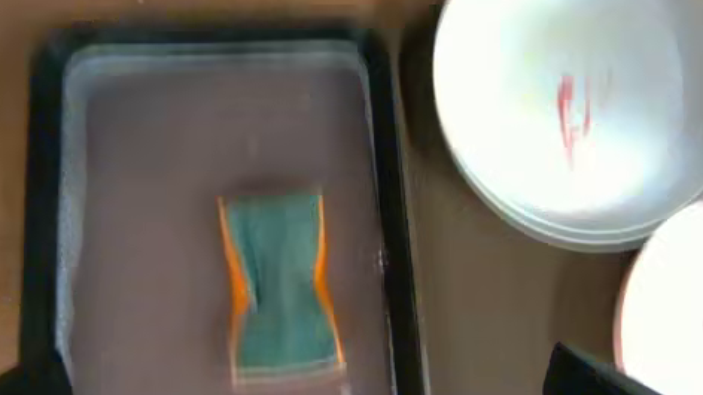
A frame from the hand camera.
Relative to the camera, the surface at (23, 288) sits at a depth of 22.6 centimeters.
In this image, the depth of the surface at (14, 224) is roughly 25.4 centimeters.
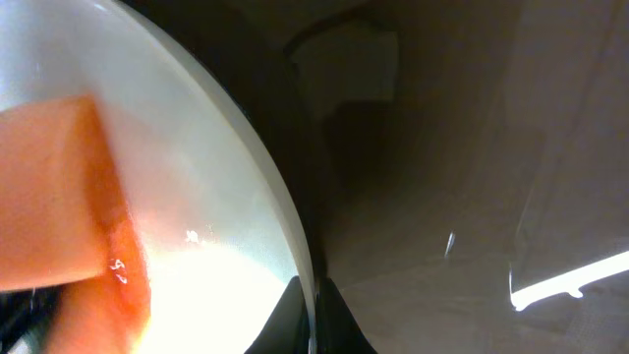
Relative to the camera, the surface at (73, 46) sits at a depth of 10.1 centimeters.
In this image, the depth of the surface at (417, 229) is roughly 9.1 centimeters.
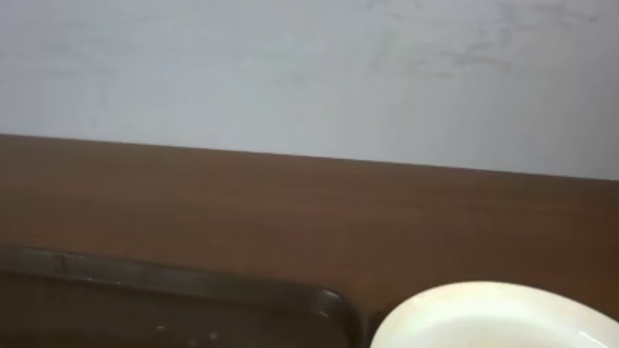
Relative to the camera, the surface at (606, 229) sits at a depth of 48.8 centimeters.
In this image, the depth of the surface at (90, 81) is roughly 63.6 centimeters.
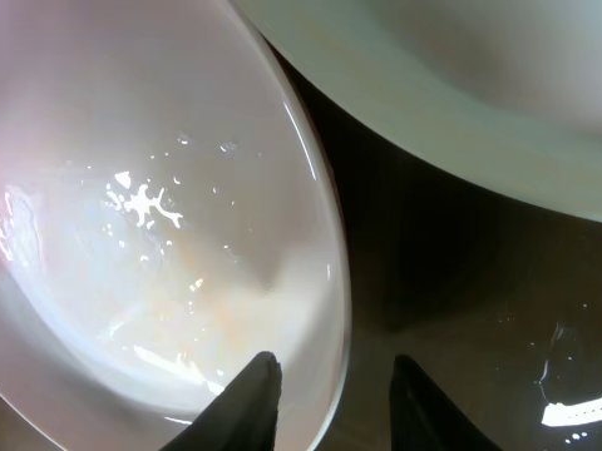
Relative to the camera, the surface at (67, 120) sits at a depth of 14.2 centimeters.
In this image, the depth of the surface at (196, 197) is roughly 12.8 centimeters.
